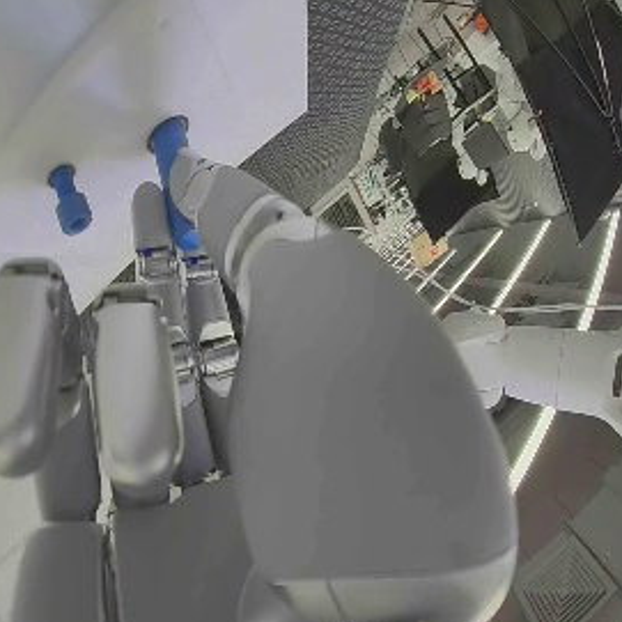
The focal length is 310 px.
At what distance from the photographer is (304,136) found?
0.873 ft

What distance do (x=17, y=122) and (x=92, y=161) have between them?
41mm

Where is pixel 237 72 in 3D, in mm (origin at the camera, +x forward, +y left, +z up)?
(123, 32, 89)

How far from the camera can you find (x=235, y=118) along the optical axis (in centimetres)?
15.4

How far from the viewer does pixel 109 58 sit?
0.07 metres

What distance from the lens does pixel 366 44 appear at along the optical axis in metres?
0.18

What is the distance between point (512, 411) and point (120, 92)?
10.499ft

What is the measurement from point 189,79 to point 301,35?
6.4 centimetres

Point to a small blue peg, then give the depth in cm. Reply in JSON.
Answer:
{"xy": [168, 145], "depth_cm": 11.2}

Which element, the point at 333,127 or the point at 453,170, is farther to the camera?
the point at 453,170

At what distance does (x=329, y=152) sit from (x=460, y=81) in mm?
1908

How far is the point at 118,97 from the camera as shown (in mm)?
83

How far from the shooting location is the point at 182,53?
0.09 m

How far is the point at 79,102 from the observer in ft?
0.23

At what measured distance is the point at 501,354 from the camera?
392mm

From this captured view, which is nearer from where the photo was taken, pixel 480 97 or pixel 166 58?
pixel 166 58

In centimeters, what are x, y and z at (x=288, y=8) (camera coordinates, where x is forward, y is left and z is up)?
(10.8, 0.7, 10.5)
